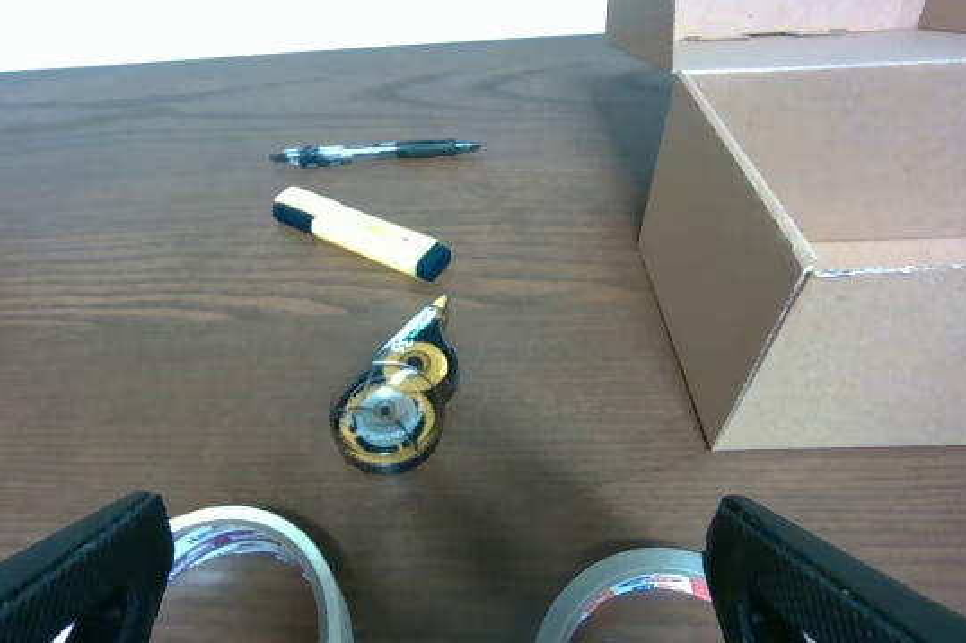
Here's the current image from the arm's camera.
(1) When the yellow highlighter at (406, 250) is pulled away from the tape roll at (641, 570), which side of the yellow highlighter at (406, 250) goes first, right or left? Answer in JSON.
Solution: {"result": "left"}
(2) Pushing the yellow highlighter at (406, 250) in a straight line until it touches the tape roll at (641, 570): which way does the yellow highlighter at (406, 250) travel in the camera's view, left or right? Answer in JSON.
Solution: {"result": "right"}
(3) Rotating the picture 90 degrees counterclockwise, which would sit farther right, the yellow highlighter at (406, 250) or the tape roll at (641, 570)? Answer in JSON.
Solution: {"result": "the tape roll"}
